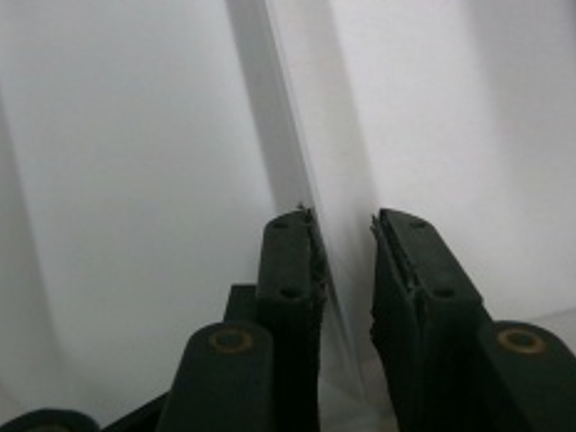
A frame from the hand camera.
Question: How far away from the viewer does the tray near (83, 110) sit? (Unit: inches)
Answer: It's 4.0 inches away.

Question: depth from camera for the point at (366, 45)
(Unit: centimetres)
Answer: The depth is 10.0 centimetres.

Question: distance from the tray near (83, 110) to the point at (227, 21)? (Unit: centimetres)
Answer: roughly 3.2 centimetres

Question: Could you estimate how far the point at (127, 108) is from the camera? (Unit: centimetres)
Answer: Roughly 10.2 centimetres.

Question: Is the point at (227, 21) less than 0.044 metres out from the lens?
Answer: no

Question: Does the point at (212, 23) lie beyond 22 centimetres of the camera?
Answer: no

